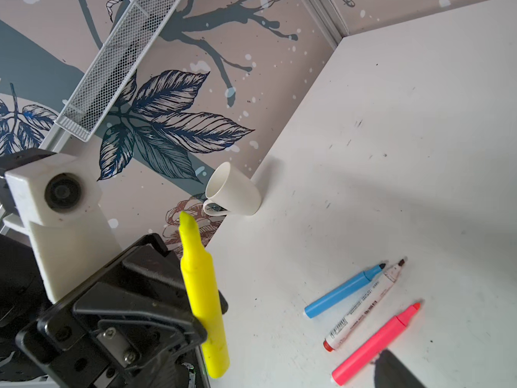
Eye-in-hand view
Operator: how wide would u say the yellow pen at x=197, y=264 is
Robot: 1.4 centimetres
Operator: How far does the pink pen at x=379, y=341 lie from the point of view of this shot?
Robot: 27.0 centimetres
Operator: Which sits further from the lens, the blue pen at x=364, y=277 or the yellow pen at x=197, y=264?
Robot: The blue pen
